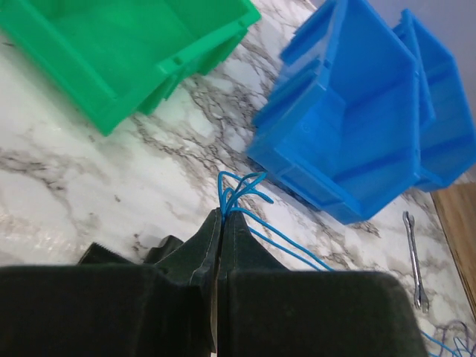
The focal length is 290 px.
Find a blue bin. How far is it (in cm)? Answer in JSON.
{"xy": [336, 137], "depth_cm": 42.1}
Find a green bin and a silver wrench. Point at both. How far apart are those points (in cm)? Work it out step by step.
Green bin: at (120, 55), depth ≈ 26.9 cm
Silver wrench: at (422, 303), depth ≈ 42.1 cm
Difference in the image plane ≈ 47.9 cm
Depth difference = 42.1 - 26.9 = 15.2 cm
Total distance = √(difference in the image plane² + depth difference²) = √(47.9² + 15.2²) = 50.3 cm
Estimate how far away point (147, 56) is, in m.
0.284
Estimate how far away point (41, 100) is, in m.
0.223
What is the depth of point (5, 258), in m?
0.184
